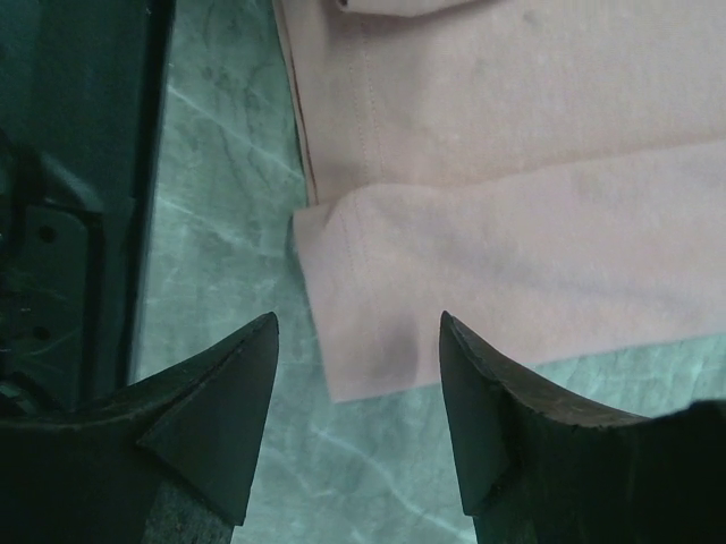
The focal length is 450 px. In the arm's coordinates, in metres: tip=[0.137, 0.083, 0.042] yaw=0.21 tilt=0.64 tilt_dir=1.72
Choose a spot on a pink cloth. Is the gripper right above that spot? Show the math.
Pink cloth: pixel (515, 158)
Where the gripper would land: (355, 293)
Gap right in the image ~ 0.064 m
Gap up in the image ~ 0.055 m
Image right, in the arm's axes = (cos(yaw), sin(yaw)) = (cos(0.21), sin(0.21)) = (0.978, 0.208)
Image up, in the arm's axes = (-sin(yaw), cos(yaw)) = (-0.208, 0.978)
Move = gap right * image right + gap up * image up = 0.064 * (0.978, 0.208) + 0.055 * (-0.208, 0.978) = (0.051, 0.067) m
New position = tip + move = (0.137, 0.083) + (0.051, 0.067) = (0.188, 0.150) m
Distance to move = sqrt(0.051**2 + 0.067**2) = 0.084 m
Lined up (within 0.02 m)? 0.084 >= 0.02, so no
